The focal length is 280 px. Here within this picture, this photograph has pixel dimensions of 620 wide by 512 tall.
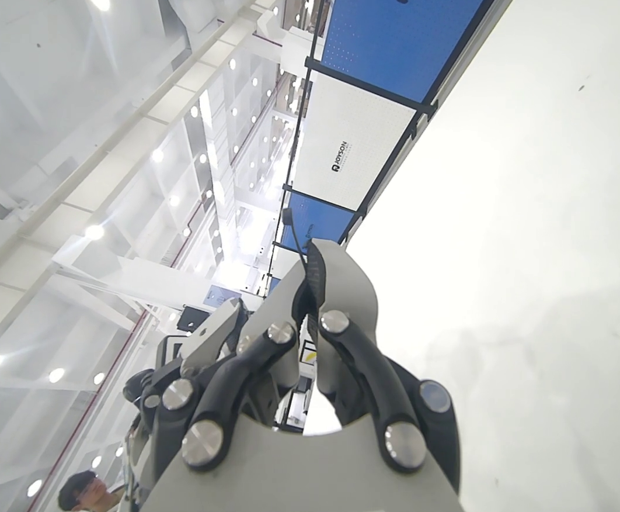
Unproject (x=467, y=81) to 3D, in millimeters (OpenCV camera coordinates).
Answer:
(202, -220, 334)

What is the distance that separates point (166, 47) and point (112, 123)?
2.676 metres

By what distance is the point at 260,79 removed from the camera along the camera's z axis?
29.699 feet

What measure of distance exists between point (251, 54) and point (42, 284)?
28.893ft

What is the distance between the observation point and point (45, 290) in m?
5.824

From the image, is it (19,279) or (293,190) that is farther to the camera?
(19,279)

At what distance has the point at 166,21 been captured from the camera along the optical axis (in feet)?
23.744

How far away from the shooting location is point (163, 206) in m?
7.758

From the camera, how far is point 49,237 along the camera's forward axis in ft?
18.316

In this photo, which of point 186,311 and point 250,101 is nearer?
point 186,311

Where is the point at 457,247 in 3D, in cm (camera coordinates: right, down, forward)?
(13.8, -0.8, 23.8)

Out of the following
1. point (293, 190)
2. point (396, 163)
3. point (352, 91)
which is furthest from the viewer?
point (293, 190)

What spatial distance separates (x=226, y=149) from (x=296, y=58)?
12.076 feet

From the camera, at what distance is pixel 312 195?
3203 mm

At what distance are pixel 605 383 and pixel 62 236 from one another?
7.677m

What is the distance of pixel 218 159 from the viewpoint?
852.4 centimetres

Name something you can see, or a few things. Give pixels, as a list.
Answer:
- zip tie (289, 219)

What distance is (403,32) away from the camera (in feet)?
6.080
